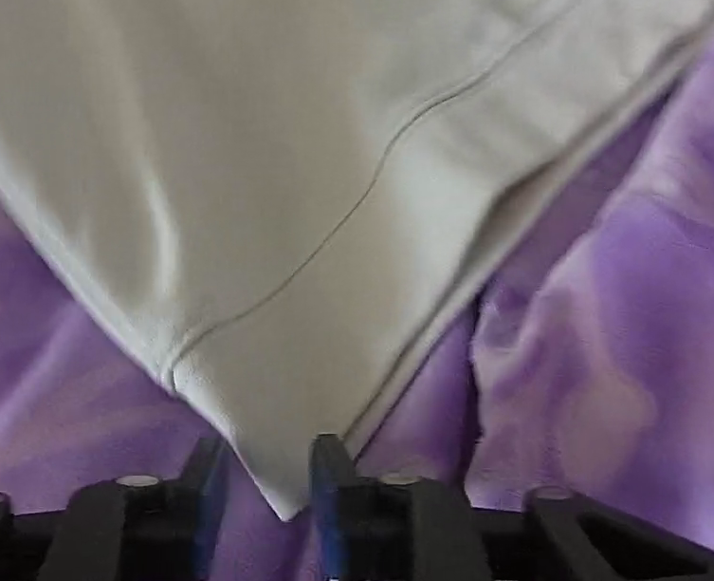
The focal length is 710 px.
At what distance from the camera does the point at 511,562 appear? No need to be exact. Tell me briefly.

93mm, roughly.

Estimate the distance that separates the point at 354,9 and the point at 511,562. No need to be exact. Tell me briefly.

It comes to 190mm.

The point at 586,547 or the point at 671,15: which one is farther away from the camera? Tell me briefly.

The point at 671,15 is further.

How far apart are the point at 64,116 and the point at 586,547 in real space, point to point? No need to be exact. Tell me briefly.

It's about 198mm.

Please tell me whether the point at 354,9 or the point at 94,548 is farther from the camera. Tell me briefly.

The point at 354,9, I'd say.

Give me the depth of the point at 7,20. No need to be exact. Tell me briefly.

The camera is 219mm from the point at 7,20.

